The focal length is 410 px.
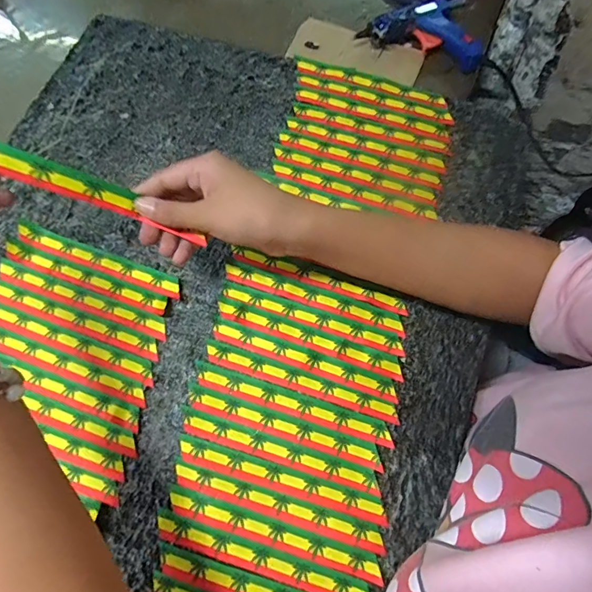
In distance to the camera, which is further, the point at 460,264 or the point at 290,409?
the point at 290,409

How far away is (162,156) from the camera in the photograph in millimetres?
449

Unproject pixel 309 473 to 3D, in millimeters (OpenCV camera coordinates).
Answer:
(11, 147, 336)

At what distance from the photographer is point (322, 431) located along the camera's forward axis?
0.346 m

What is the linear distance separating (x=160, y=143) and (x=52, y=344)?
0.232 m

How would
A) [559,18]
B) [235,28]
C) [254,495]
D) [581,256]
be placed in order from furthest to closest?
[235,28], [559,18], [254,495], [581,256]

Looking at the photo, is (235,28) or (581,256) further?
(235,28)

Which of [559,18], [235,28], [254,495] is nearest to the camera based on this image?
[254,495]

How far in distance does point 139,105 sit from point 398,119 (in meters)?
0.288

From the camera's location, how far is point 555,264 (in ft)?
0.994

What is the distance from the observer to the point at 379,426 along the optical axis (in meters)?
0.345

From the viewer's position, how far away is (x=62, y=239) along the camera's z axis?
1.373 ft

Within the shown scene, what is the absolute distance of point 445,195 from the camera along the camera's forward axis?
41.5 cm

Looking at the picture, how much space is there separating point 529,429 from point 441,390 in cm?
11.5

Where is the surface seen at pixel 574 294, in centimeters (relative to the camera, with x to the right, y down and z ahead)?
(20.1, -0.1, 28.6)

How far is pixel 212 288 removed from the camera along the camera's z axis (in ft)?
1.297

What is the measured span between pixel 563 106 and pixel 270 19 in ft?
1.221

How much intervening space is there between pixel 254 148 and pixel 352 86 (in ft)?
0.431

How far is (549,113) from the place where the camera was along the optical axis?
1.535 ft

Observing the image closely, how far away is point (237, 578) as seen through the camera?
311 millimetres

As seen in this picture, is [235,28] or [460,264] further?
[235,28]

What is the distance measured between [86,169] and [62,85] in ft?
0.411

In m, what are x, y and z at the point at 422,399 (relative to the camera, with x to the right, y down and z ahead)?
(0.112, 0.091, 0.355)
